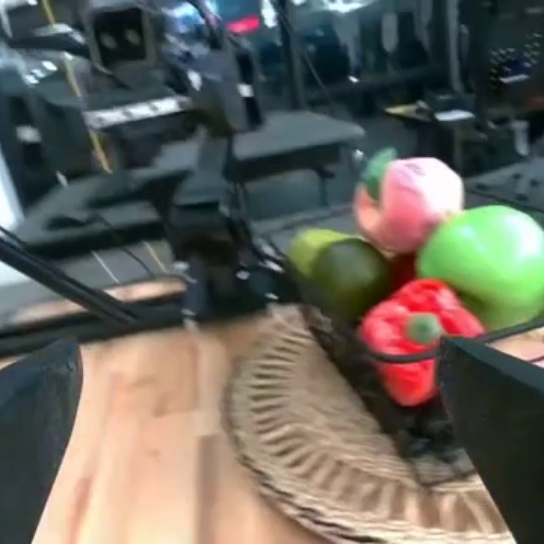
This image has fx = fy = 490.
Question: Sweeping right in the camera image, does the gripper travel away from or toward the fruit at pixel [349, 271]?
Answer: Toward

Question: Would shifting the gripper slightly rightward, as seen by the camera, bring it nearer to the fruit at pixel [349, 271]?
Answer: Yes

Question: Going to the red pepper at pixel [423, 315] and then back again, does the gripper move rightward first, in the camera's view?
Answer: Yes

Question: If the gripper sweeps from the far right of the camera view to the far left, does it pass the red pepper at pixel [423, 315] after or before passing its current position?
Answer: Before

